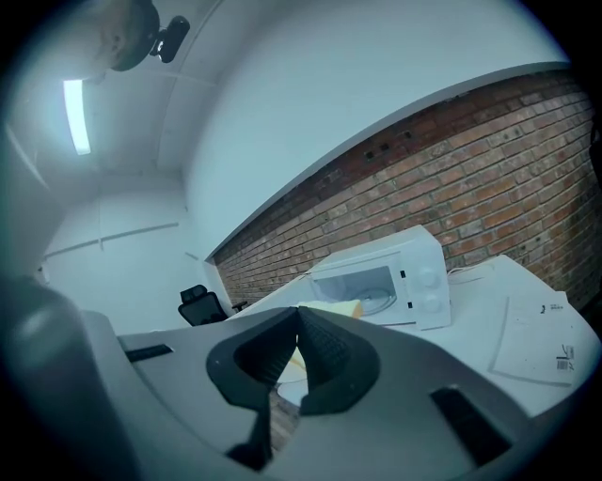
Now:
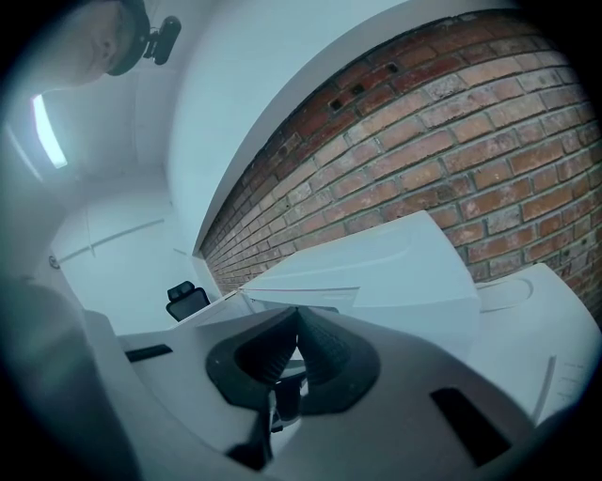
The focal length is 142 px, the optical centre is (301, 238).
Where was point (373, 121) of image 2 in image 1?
[393, 170]
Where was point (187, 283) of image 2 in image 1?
[200, 286]
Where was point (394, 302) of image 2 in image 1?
[415, 250]
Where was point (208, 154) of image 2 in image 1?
[259, 171]
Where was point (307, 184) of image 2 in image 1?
[344, 205]
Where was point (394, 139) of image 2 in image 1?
[404, 182]
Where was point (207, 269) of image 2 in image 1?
[218, 274]
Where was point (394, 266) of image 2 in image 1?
[411, 244]
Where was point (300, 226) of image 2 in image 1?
[335, 235]
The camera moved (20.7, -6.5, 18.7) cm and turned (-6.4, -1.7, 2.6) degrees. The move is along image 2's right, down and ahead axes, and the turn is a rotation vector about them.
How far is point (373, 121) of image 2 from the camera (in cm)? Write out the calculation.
Match in image 1: (393, 170)
Lens distortion: too large to triangulate
Depth ~ 28.6 cm
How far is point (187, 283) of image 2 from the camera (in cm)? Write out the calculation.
Match in image 1: (200, 286)
Lens distortion: too large to triangulate
Depth ~ 147.5 cm
